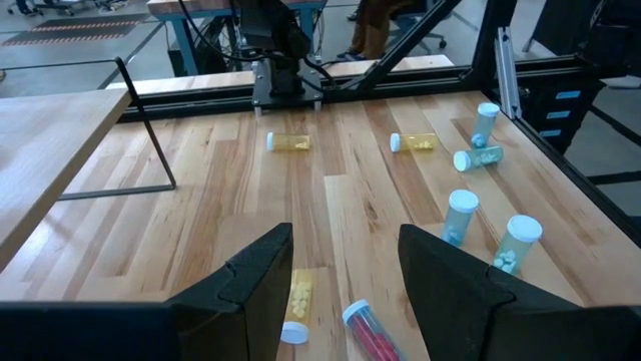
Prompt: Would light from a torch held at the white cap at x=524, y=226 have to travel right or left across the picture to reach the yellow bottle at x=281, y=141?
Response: Left.

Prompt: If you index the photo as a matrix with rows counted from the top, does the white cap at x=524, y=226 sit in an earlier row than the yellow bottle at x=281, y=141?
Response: No.

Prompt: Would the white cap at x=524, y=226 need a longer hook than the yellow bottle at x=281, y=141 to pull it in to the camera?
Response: No.

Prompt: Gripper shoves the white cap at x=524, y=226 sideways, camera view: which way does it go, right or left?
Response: Right.

